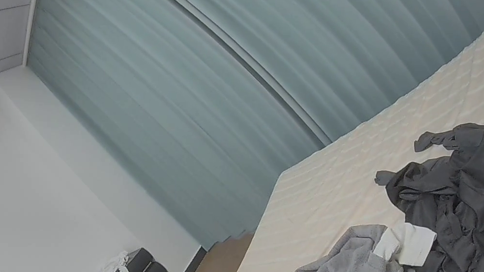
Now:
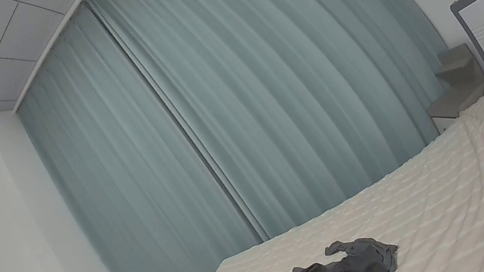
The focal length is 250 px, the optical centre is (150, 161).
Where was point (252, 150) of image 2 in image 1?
[296, 35]
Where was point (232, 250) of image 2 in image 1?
[290, 160]
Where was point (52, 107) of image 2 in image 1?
[59, 47]
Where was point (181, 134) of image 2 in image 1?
[206, 33]
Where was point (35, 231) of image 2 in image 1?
[74, 179]
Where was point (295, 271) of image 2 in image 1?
[382, 176]
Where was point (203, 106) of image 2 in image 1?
out of view
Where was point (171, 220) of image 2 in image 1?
[214, 137]
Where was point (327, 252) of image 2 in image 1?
[417, 147]
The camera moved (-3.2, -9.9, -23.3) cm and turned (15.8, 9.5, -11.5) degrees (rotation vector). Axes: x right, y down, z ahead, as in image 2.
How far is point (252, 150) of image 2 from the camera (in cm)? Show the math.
In image 1: (296, 35)
Lens distortion: too large to triangulate
Depth: about 159.6 cm
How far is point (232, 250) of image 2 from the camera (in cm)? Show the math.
In image 1: (290, 160)
Lens distortion: too large to triangulate
Depth: about 177.8 cm
